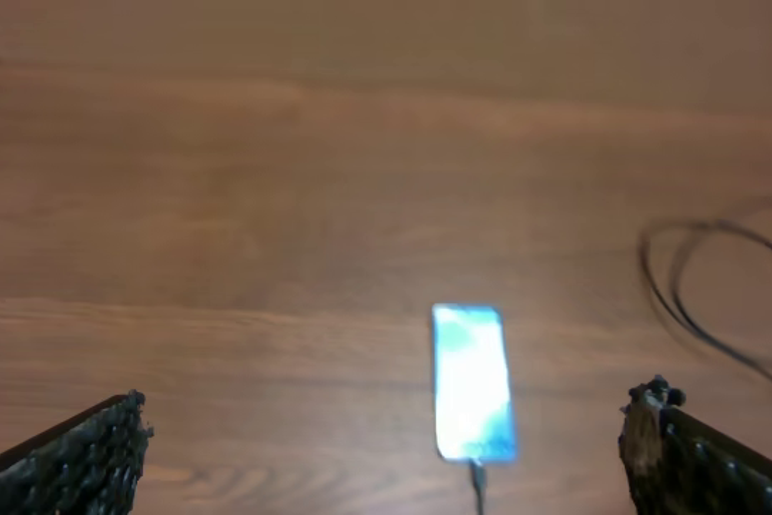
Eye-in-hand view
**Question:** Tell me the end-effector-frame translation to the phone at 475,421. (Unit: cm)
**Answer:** 10.8 cm to the right, 27.7 cm down, 27.4 cm forward

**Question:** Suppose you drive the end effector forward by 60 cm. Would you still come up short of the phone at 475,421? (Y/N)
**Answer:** N

